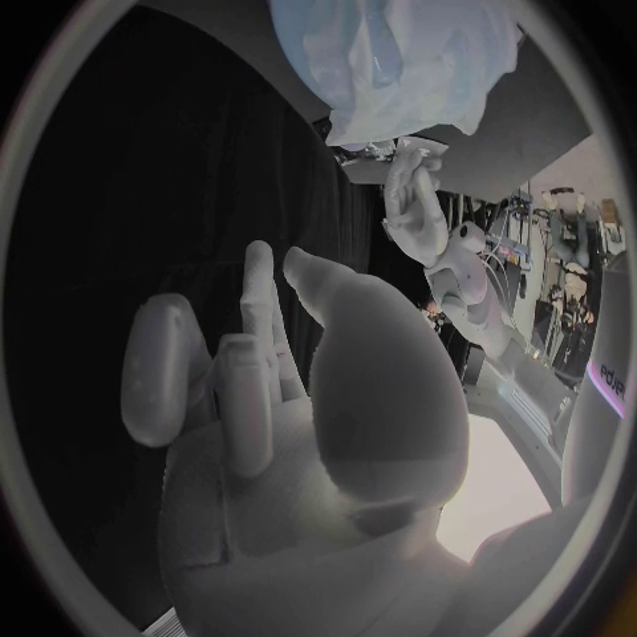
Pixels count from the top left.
depth reading for the spot at (451,201) ... 1175 millimeters
the spot at (178,185) camera distance ... 344 millimeters
measured distance the spot at (227,191) to the spot at (451,201) ... 1719 millimeters
front-most of the spot at (211,236), the spot at (340,201) ... the spot at (211,236)
